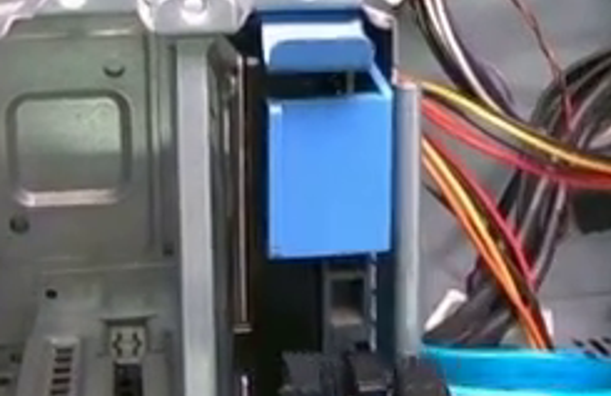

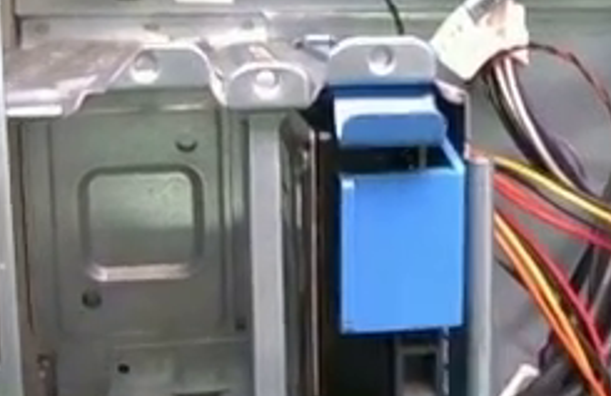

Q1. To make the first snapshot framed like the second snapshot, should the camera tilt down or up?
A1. Up

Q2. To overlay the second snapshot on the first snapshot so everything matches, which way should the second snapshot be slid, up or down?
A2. Up

